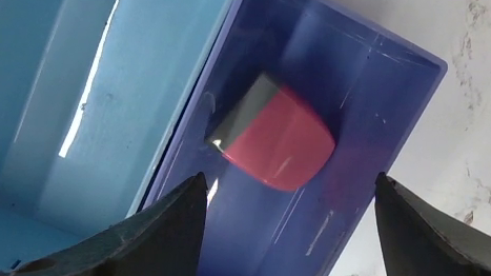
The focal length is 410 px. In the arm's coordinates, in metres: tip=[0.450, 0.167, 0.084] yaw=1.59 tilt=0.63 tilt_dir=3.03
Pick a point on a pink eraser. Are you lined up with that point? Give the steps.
Pink eraser: pixel (275, 138)
Going straight down, the gripper lands at: (281, 152)
Offset right in the image ~ -0.002 m
Offset up in the image ~ 0.007 m
Image right, in the arm's axes = (cos(yaw), sin(yaw)) = (cos(1.59), sin(1.59)) = (-0.019, 1.000)
Image up, in the arm's axes = (-sin(yaw), cos(yaw)) = (-1.000, -0.019)
Move = offset right * image right + offset up * image up = -0.002 * (-0.019, 1.000) + 0.007 * (-1.000, -0.019) = (-0.007, -0.002) m
New position = tip + move = (0.450, 0.167) + (-0.007, -0.002) = (0.443, 0.165) m
Distance to move = sqrt((-0.007)**2 + (-0.002)**2) = 0.007 m
Lined up (within 0.02 m)? 0.007 < 0.02, so yes
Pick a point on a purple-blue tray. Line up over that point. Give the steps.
Purple-blue tray: pixel (370, 85)
Going straight down, the gripper lands at: (281, 152)
Offset right in the image ~ 0.043 m
Offset up in the image ~ 0.029 m
Image right, in the arm's axes = (cos(yaw), sin(yaw)) = (cos(1.59), sin(1.59)) = (-0.019, 1.000)
Image up, in the arm's axes = (-sin(yaw), cos(yaw)) = (-1.000, -0.019)
Move = offset right * image right + offset up * image up = 0.043 * (-0.019, 1.000) + 0.029 * (-1.000, -0.019) = (-0.030, 0.042) m
New position = tip + move = (0.450, 0.167) + (-0.030, 0.042) = (0.420, 0.209) m
Distance to move = sqrt((-0.030)**2 + 0.042**2) = 0.052 m
Already lined up (within 0.02 m)? 0.052 >= 0.02, so no
